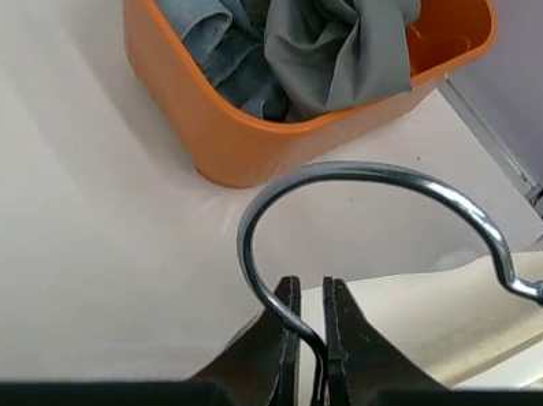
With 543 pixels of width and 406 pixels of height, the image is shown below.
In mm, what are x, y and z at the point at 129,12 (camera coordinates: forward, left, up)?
(526, 134, 180)

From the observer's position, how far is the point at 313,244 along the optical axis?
0.610 metres

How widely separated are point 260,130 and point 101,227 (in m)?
0.208

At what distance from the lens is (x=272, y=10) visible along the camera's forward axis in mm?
507

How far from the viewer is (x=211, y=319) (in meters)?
0.543

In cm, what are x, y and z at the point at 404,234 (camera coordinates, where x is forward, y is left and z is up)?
(64.9, -16.5, -3.9)

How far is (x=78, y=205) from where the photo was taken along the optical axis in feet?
1.821

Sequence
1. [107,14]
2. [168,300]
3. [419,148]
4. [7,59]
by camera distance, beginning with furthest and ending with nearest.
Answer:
[419,148] > [107,14] > [7,59] > [168,300]

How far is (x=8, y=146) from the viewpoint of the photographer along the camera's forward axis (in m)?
0.560

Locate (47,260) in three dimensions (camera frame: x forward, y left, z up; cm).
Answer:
(52.5, 21.1, -5.5)

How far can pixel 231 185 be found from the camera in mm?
594

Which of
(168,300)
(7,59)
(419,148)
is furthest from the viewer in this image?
(419,148)

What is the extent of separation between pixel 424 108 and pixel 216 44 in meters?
0.337

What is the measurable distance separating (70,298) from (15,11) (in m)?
0.334

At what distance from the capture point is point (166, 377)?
509 millimetres

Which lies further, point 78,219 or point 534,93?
point 534,93

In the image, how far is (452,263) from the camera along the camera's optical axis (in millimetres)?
652

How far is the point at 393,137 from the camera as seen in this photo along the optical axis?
707 millimetres

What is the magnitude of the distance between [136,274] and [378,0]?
34.6 cm

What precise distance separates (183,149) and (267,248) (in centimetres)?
14.5

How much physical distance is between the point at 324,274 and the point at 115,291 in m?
0.221

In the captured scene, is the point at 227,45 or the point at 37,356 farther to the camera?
the point at 227,45
